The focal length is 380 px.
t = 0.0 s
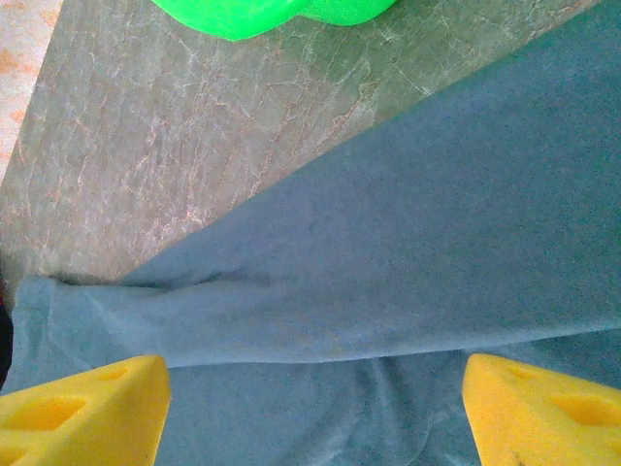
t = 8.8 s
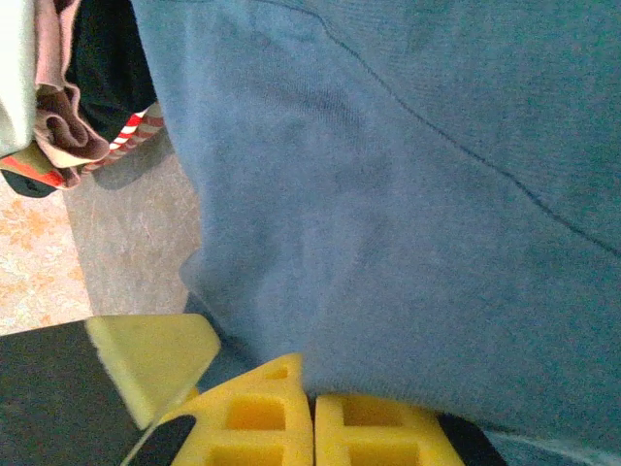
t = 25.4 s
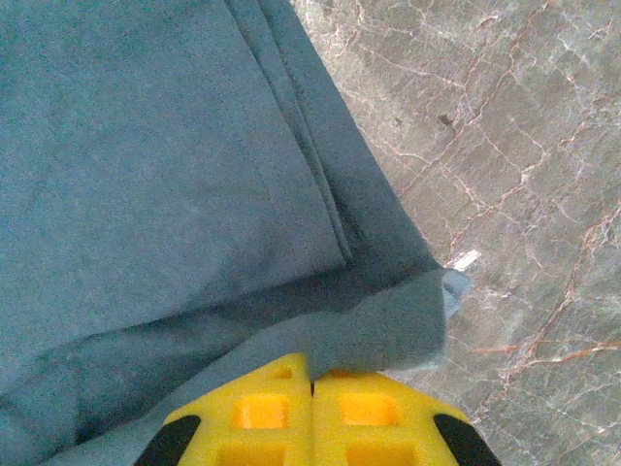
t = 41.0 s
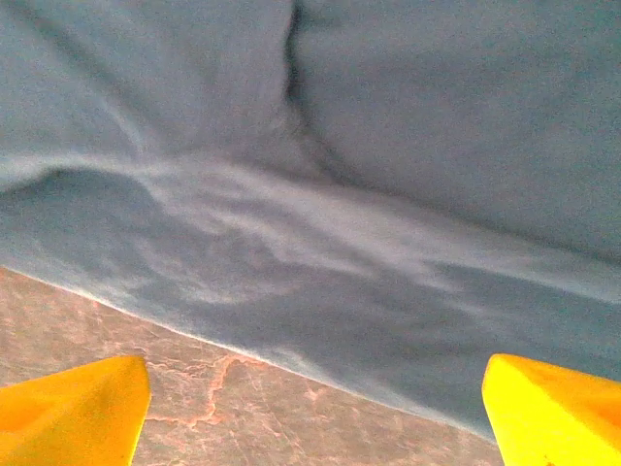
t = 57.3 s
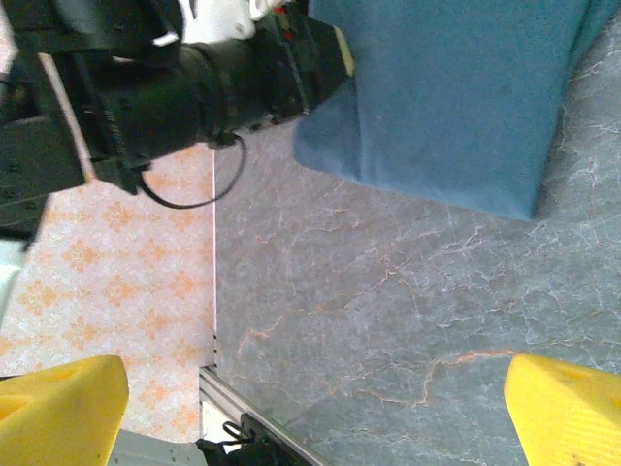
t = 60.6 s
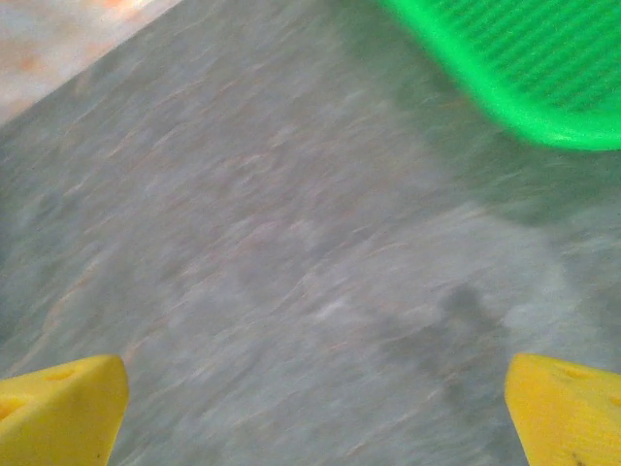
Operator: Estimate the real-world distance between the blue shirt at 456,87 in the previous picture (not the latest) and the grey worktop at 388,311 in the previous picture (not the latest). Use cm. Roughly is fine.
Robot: ~22 centimetres
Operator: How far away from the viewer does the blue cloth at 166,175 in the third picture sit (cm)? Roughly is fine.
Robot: 15 centimetres from the camera.
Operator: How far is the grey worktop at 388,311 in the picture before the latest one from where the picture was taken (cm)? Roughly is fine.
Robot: Roughly 38 centimetres.
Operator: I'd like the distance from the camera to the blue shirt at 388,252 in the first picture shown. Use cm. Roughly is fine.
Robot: 21 centimetres or so.
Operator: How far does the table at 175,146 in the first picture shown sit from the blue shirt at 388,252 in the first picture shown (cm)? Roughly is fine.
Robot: Estimated: 20 centimetres.
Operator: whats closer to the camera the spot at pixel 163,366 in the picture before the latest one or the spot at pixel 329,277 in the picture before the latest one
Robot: It looks like the spot at pixel 329,277 in the picture before the latest one is nearer.
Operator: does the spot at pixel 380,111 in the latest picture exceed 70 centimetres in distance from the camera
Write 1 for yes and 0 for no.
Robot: 0
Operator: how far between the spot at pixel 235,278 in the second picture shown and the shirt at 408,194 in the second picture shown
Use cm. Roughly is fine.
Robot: roughly 8 centimetres
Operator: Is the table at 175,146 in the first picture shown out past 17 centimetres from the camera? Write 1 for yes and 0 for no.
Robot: 1
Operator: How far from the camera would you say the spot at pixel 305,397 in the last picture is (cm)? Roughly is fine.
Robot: I'd estimate 29 centimetres.
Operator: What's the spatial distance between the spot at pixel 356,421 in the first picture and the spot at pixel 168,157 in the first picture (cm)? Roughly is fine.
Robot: roughly 24 centimetres
